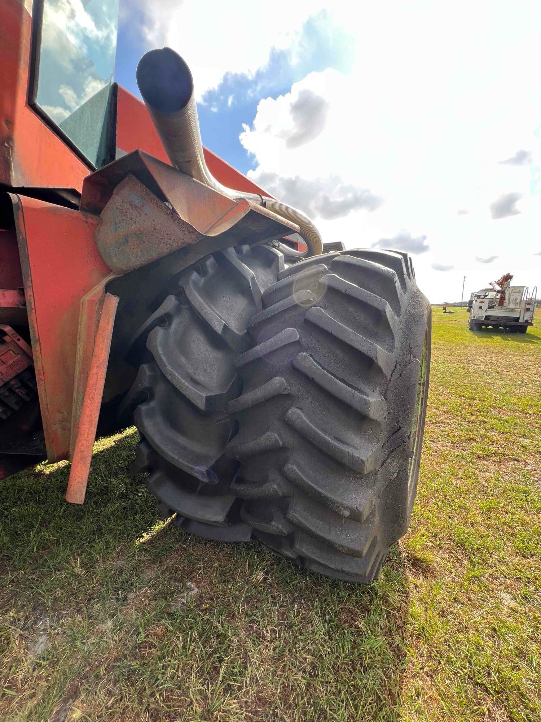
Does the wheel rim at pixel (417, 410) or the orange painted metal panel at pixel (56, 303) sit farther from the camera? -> The wheel rim
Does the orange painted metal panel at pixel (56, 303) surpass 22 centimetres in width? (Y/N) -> Y
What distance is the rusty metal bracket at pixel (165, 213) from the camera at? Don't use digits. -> One hundred sixty-three centimetres
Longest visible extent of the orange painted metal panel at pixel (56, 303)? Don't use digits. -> One hundred two centimetres
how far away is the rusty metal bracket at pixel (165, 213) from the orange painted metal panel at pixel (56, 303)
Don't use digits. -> Fifty-seven centimetres
